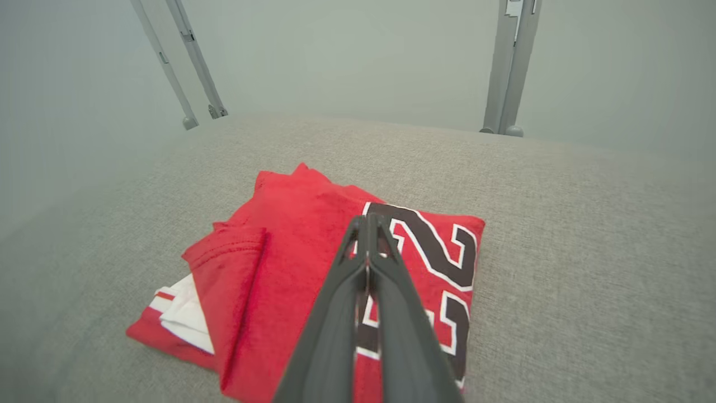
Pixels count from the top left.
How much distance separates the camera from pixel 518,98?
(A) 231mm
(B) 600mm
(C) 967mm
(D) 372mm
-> B
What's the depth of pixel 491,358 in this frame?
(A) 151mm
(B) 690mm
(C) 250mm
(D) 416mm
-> A
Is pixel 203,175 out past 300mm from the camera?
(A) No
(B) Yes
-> B
